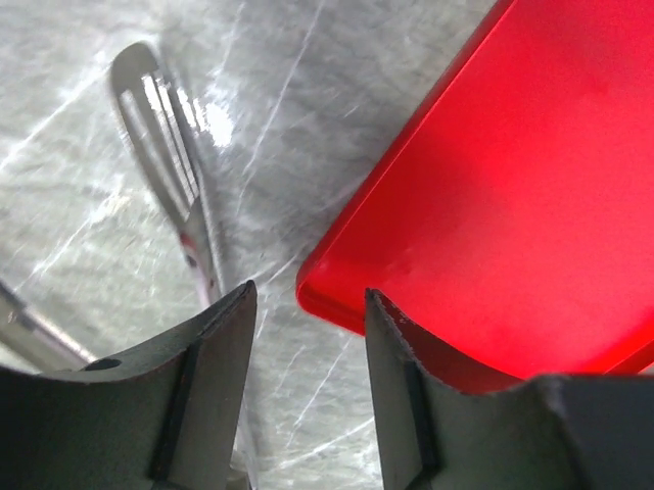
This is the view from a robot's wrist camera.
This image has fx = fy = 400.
[INFO] measured depth of the point at (501,245): 0.183 m
[INFO] the point at (428,109) or the point at (215,329) nearer camera: The point at (215,329)
[INFO] the point at (61,143) range from camera: 0.149 m
[INFO] depth to the point at (167,92): 0.141 m
[INFO] distance from the point at (428,109) to the point at (501,245): 0.076 m
[INFO] deeper of the point at (448,62) and the point at (595,276): The point at (595,276)
